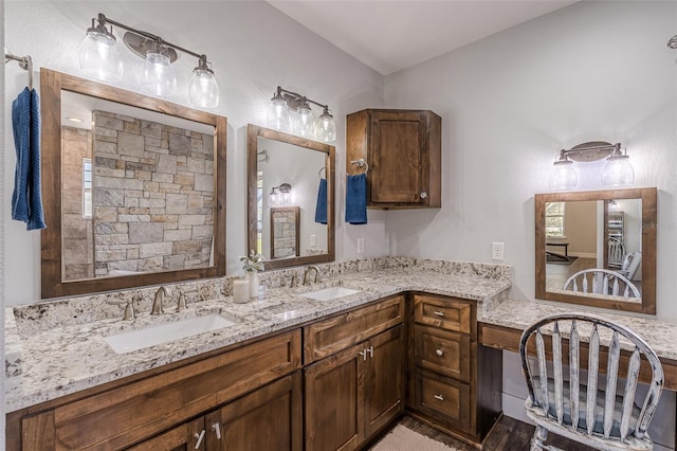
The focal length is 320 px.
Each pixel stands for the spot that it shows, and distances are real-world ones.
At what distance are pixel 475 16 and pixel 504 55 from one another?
0.38m

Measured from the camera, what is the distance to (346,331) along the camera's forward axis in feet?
5.72

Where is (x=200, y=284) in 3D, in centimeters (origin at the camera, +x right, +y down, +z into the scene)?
(-73, 31, 170)

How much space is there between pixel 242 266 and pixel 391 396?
4.20 ft

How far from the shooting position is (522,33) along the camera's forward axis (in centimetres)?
230

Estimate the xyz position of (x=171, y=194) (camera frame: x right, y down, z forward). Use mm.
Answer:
(-842, -158, 1633)

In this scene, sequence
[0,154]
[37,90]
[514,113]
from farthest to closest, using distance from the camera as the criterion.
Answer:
[514,113]
[37,90]
[0,154]

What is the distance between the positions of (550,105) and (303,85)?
170 cm

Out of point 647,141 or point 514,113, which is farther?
point 514,113

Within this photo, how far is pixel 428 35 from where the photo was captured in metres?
2.43

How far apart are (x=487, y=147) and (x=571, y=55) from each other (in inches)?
28.9

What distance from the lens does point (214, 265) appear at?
1.77 m

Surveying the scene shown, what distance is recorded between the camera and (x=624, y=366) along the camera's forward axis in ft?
4.94

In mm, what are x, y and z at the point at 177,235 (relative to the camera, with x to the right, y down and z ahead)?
(-825, 51, 1652)

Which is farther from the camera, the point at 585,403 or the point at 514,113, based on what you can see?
the point at 514,113

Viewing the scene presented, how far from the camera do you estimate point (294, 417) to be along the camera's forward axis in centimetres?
147

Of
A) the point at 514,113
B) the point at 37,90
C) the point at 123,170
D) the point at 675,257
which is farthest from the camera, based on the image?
the point at 514,113

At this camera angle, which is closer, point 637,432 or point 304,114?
point 637,432

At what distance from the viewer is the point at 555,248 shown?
84.0 inches

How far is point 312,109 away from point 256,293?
1382mm

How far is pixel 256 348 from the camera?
1.31m

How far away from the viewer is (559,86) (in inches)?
84.5

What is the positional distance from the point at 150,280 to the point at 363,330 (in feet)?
3.74
